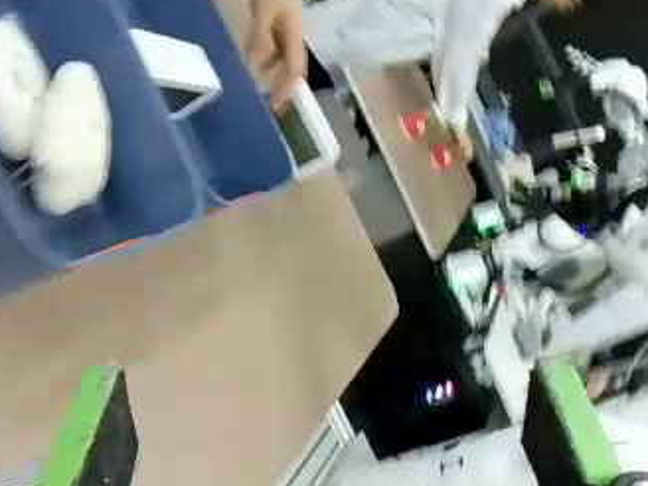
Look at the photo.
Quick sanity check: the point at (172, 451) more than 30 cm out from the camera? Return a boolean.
True
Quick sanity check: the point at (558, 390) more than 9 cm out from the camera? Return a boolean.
True
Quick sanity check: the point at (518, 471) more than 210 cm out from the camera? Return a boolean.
False
